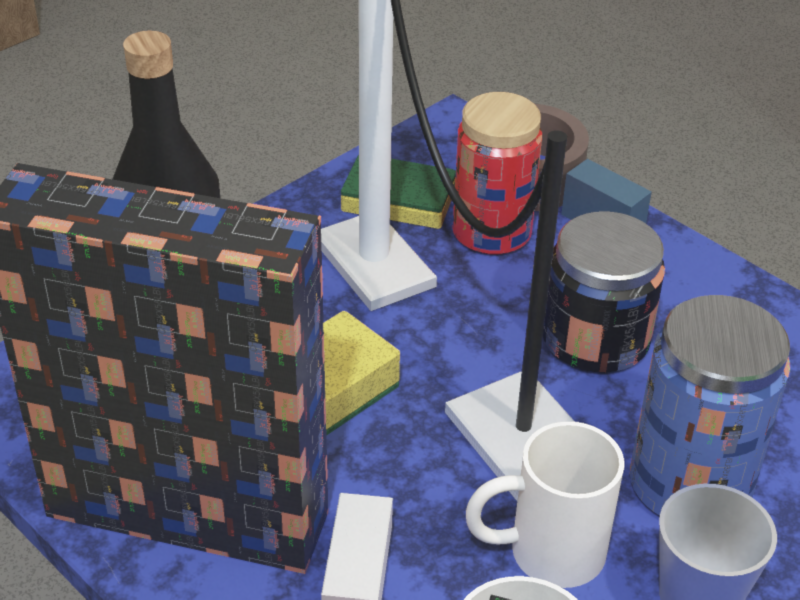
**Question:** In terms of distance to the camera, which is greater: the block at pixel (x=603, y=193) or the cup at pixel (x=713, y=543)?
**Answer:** When the block at pixel (x=603, y=193) and the cup at pixel (x=713, y=543) are compared by camera distance, the farther is the block.

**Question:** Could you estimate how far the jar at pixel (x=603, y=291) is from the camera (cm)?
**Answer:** Looking through the camera, the jar at pixel (x=603, y=291) is about 103.1 cm away.

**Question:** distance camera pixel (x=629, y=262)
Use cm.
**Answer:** Looking through the camera, pixel (x=629, y=262) is about 103.3 cm away.

